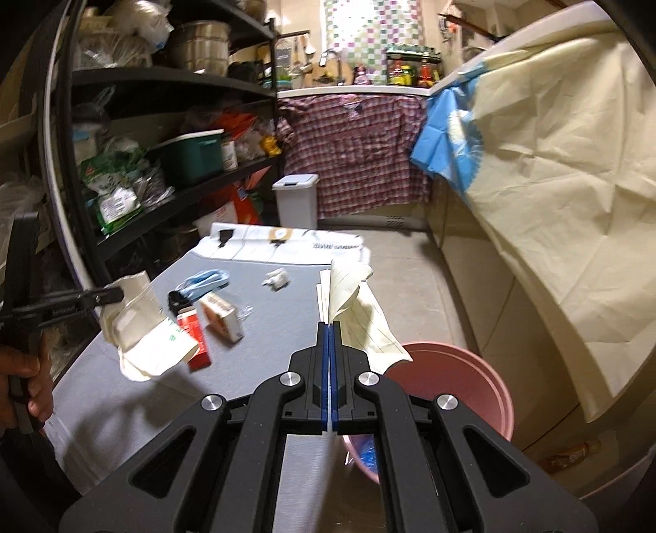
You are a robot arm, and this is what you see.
Q: Estimate the camera's range to the pink bin seen at (472, 386).
A: Roughly 33.8 centimeters from the viewpoint.
Q: How far does point (151, 233) lie from the point of view of this shot?
A: Maybe 67.4 centimeters.
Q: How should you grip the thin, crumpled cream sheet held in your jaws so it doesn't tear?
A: Hold it with light, steady pressure and move it slowly without tugging.
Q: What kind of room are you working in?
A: A cluttered kitchen-like room
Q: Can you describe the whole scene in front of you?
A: You are holding a crumpled cream sheet over a grey-covered table scattered with small boxes, a blue bundle and other bits. A pink bin stands beside the table, and dark shelves full of pots, bags and containers are on the left. Further back there is a checked cloth hanging below a counter, with colourful tiles above it.
